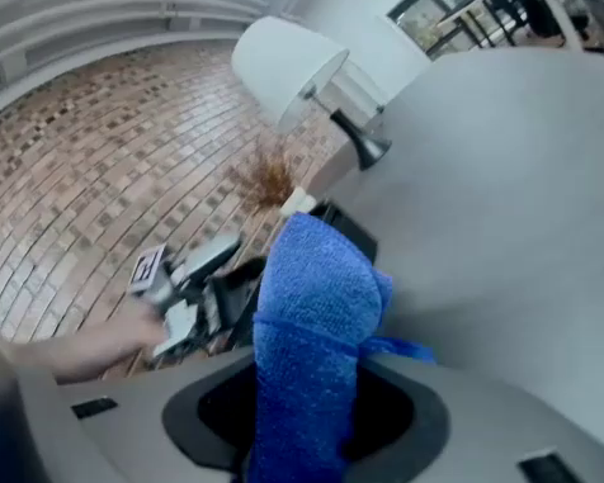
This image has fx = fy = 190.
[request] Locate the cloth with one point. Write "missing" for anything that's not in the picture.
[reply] (307, 364)
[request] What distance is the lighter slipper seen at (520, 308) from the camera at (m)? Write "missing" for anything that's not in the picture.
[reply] missing
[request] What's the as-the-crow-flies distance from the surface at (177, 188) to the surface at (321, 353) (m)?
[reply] Approximately 0.808 m.
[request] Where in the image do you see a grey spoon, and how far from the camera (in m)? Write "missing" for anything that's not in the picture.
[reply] missing
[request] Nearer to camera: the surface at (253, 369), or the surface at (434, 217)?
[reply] The surface at (253, 369).
